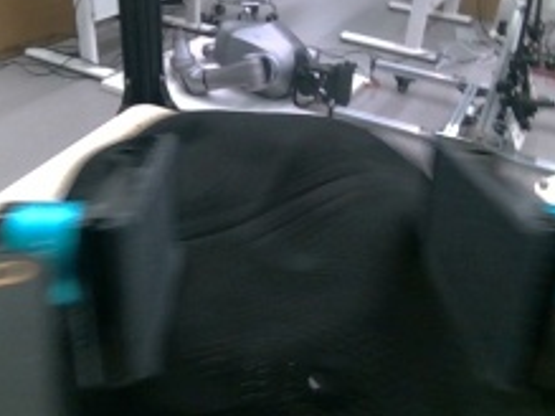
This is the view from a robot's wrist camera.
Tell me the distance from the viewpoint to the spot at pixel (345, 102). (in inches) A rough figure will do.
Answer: 83in
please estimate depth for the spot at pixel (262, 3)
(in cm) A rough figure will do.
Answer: 286cm
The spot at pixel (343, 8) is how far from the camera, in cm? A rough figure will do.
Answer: 327cm
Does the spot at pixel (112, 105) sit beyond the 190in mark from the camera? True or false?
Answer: false
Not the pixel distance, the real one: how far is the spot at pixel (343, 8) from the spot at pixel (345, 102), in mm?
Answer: 1432mm
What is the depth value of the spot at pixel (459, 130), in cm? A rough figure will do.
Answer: 200cm
